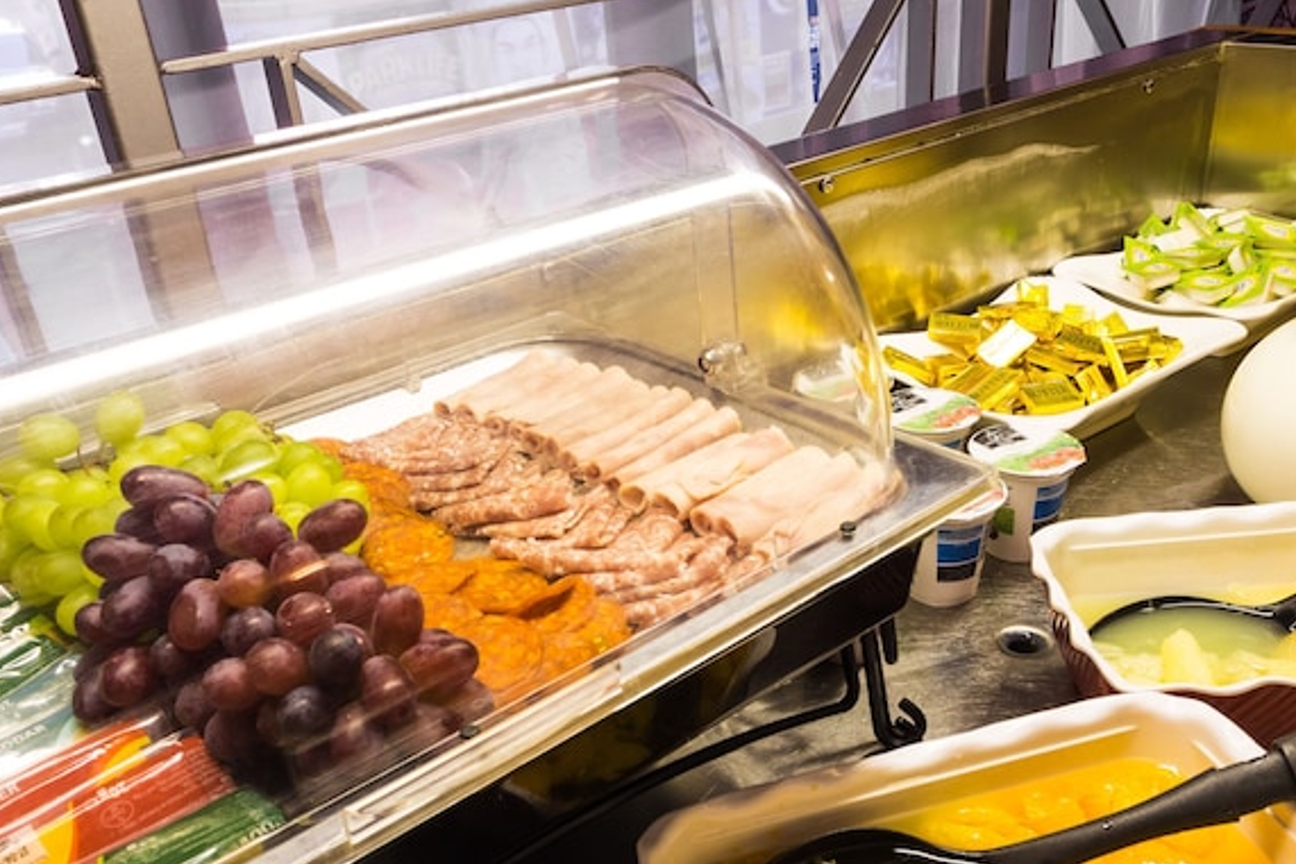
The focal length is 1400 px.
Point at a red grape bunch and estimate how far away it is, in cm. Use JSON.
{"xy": [264, 633], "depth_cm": 47.4}
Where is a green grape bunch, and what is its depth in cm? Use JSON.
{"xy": [94, 504], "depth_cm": 53.1}
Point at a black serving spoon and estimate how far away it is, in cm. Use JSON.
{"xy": [1027, 862], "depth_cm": 45.6}
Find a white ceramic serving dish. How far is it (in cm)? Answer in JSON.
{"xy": [913, 794], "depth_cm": 49.3}
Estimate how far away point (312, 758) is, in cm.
45.8
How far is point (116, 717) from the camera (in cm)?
48.0
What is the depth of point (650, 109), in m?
0.69
